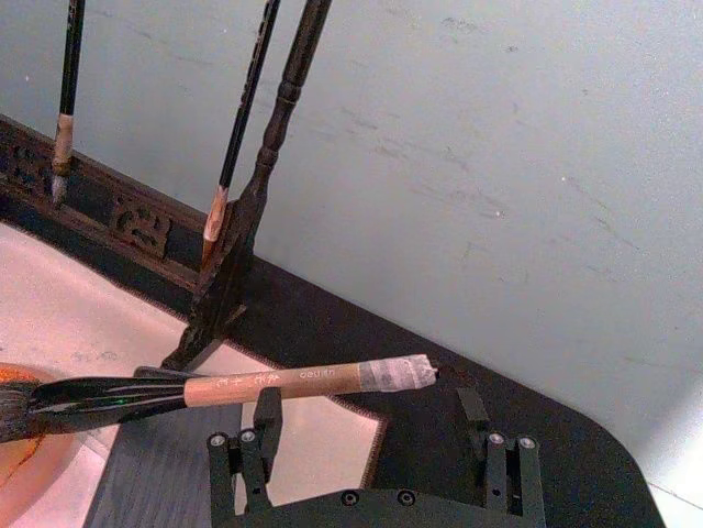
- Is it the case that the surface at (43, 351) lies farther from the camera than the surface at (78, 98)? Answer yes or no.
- No.
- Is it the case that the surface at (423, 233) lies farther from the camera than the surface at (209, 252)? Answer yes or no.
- Yes.
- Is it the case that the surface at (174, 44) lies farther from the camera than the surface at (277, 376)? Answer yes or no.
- Yes.
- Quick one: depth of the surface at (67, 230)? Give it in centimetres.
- 39.1 centimeters.
